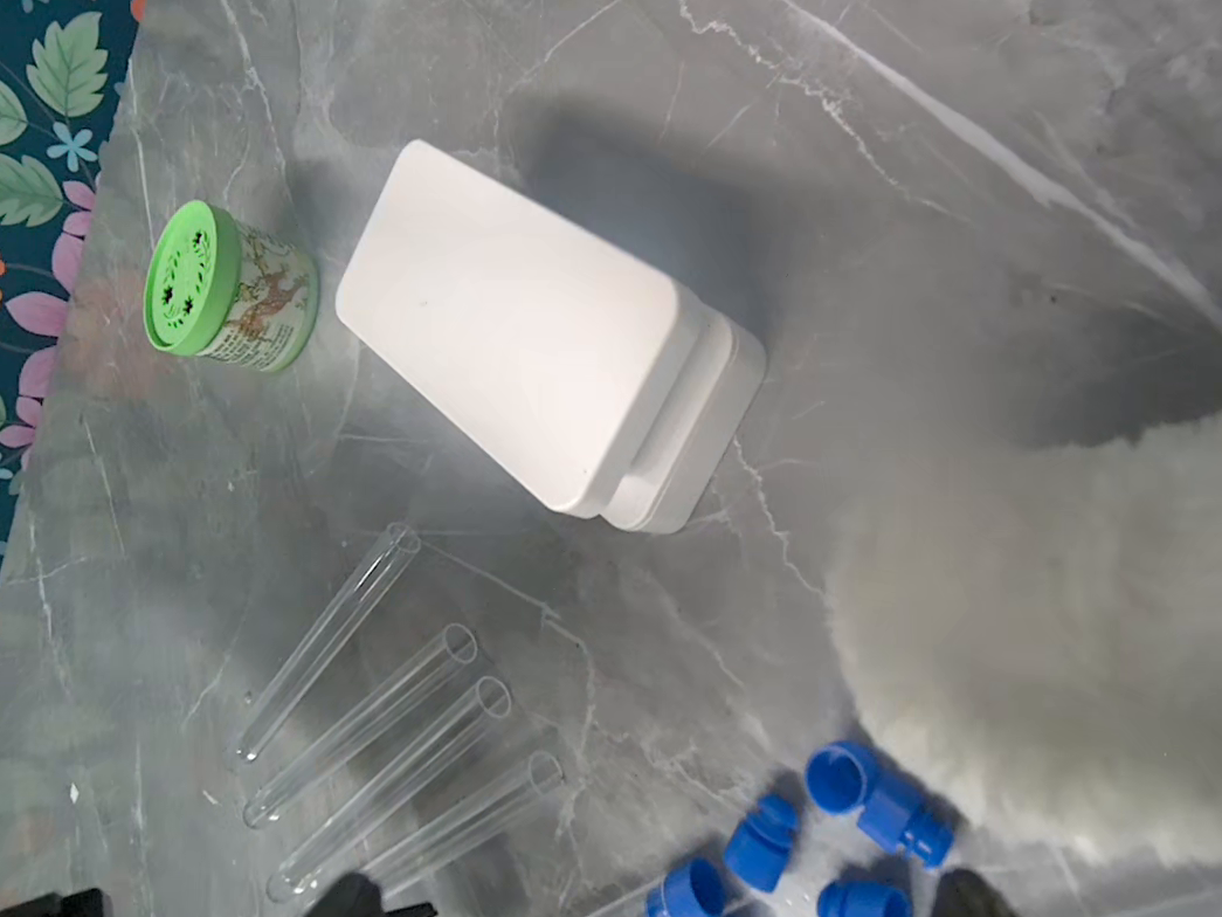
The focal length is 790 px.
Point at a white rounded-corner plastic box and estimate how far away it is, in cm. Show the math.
Location: (545, 336)
Endpoints: (482, 448), (598, 237)
Size in pixels = √((598 - 482)² + (448 - 237)²) = 241 px
True size ≈ 6.4 cm
Depth = focal length × true size / size in pixels = 790 × 6.4 / 241 = 21.0 cm
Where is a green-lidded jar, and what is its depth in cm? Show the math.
Location: (226, 283)
Endpoints: (149, 266), (316, 316)
Size in pixels = √((316 - 149)² + (316 - 266)²) = 174 px
True size ≈ 8.5 cm
Depth = focal length × true size / size in pixels = 790 × 8.5 / 174 = 38.6 cm
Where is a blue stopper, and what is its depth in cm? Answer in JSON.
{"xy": [756, 857], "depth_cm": 20.8}
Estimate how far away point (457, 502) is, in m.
0.31
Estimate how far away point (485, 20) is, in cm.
34.8
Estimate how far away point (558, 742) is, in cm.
26.4
